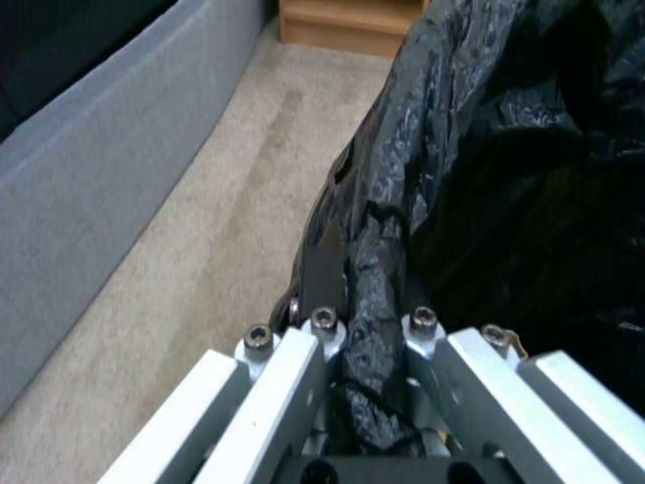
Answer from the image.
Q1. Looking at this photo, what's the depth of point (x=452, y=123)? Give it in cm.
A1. 13.3

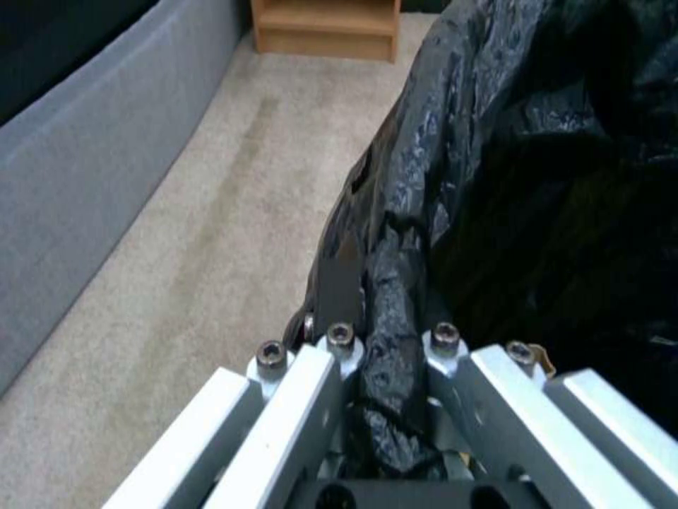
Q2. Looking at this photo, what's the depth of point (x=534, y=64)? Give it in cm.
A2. 15.2

